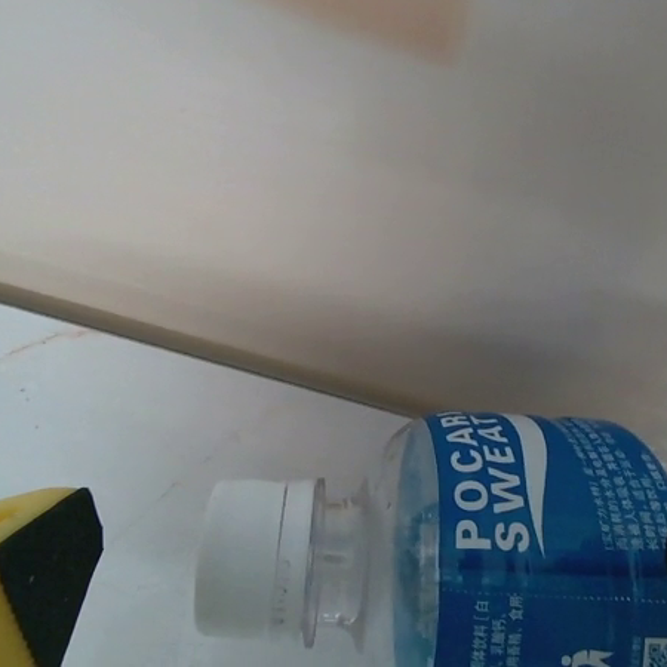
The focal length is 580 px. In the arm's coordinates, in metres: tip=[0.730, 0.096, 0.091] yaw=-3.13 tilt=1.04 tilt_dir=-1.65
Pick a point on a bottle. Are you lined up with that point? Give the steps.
Bottle: at (501, 541)
Spot straight below the gripper: (357, 554)
Error right in the image: about 0.020 m
Error up in the image: about -0.003 m
Image right, in the arm's axes = (cos(yaw), sin(yaw)) = (cos(-3.13), sin(-3.13)) = (-1.000, -0.012)
Image up, in the arm's axes = (-sin(yaw), cos(yaw)) = (0.012, -1.000)
Move = error right * image right + error up * image up = 0.020 * (-1.000, -0.012) + (-0.003) * (0.012, -1.000) = (-0.020, 0.003) m
Goal = tip + move = (0.730, 0.096) + (-0.020, 0.003) = (0.710, 0.099) m
Length of the move = sqrt((-0.020)^2 + 0.003^2) = 0.02022 m
Lined up (within 0.02 m)? 0.02022 >= 0.02, so no
